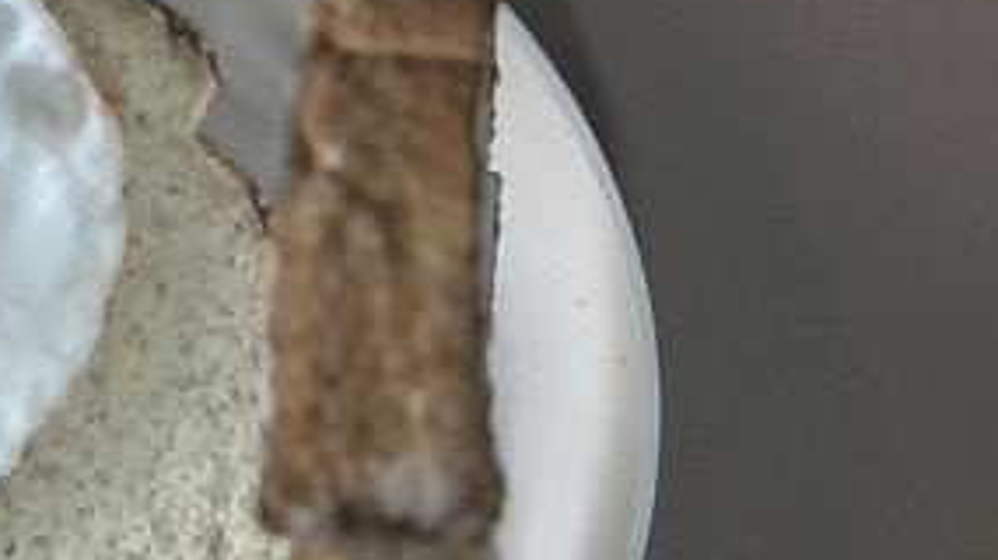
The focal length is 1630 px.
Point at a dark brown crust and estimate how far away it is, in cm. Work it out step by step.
Position in the image: (386, 404)
Opposite edges: (260, 495), (502, 492)
Size in the image = sqrt((502 - 260)**2 + (495 - 492)**2) = 242 px
True size ~ 1.6 cm
Distance = focal length * true size / size in the image = 1630 * 1.6 / 242 = 10.8 cm
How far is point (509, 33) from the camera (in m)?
0.210
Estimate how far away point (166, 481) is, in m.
0.229
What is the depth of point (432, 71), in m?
0.123
